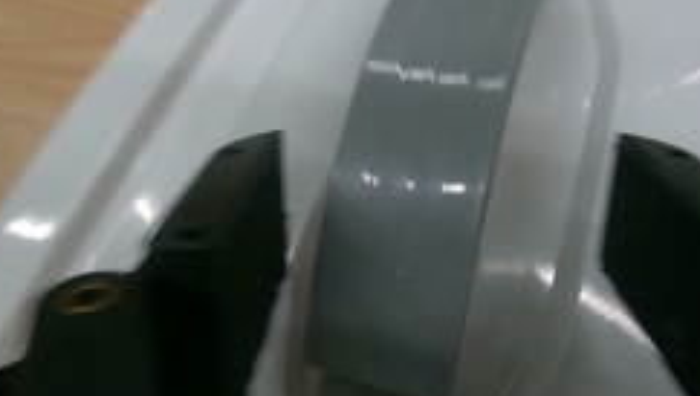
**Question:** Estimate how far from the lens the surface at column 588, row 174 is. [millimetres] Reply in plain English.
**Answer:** 140 mm from the camera.

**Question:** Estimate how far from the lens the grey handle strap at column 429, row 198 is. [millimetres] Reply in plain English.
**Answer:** 93 mm from the camera.

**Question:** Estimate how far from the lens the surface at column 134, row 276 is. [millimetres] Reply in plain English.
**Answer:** 69 mm from the camera.

